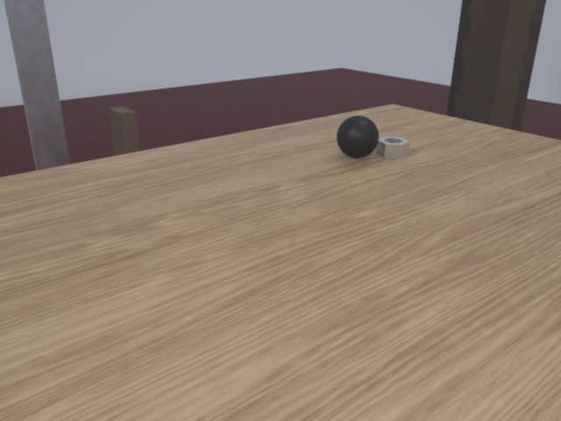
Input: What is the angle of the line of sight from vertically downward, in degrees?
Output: 67°
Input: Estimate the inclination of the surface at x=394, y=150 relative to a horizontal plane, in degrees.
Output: 90°
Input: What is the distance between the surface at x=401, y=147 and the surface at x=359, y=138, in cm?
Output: 7 cm
